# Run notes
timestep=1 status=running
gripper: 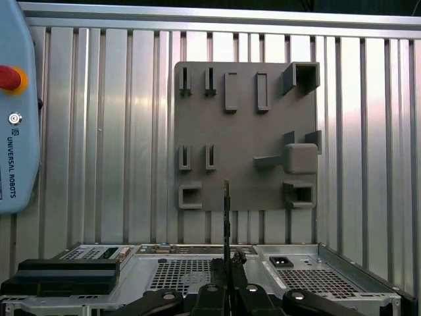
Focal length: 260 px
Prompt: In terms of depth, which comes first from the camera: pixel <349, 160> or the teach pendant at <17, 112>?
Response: the teach pendant at <17, 112>

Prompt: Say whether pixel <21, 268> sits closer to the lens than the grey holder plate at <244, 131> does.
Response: yes

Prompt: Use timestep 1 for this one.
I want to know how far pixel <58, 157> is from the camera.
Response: 37.0 centimetres

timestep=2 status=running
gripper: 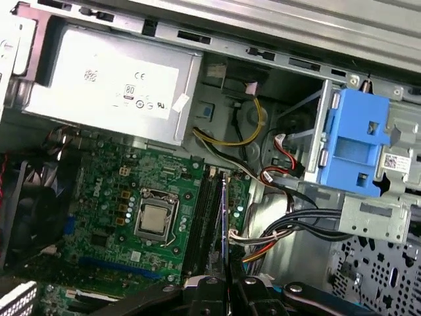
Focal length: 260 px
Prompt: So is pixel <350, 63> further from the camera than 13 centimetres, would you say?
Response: yes

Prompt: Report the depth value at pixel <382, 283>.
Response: 28.5 centimetres

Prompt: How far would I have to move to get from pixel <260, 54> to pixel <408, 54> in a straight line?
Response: 11.7 centimetres

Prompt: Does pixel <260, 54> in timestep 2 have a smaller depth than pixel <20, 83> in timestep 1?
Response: yes

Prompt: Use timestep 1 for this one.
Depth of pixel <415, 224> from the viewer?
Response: 39.2 centimetres

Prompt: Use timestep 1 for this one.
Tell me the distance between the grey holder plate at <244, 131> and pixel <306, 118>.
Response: 9.6 centimetres

